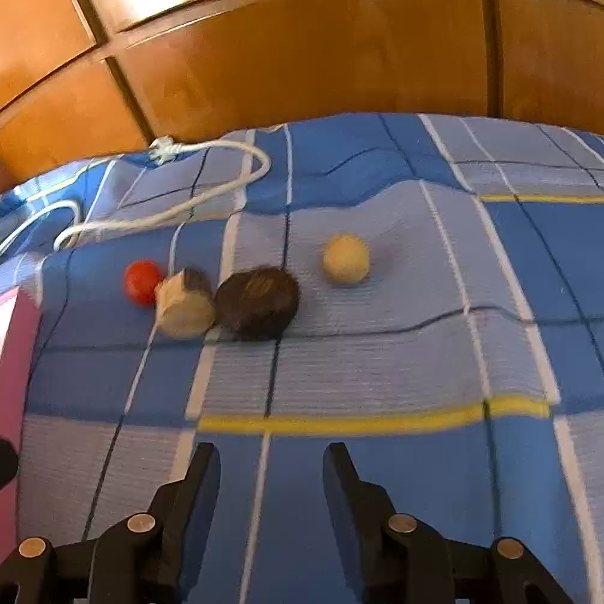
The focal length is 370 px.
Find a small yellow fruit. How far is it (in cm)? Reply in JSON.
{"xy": [346, 252], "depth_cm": 18.0}
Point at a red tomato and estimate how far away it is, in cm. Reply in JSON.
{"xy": [143, 274], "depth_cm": 21.2}
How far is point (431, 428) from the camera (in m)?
0.133
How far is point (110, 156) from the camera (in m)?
0.365
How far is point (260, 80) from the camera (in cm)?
29.7
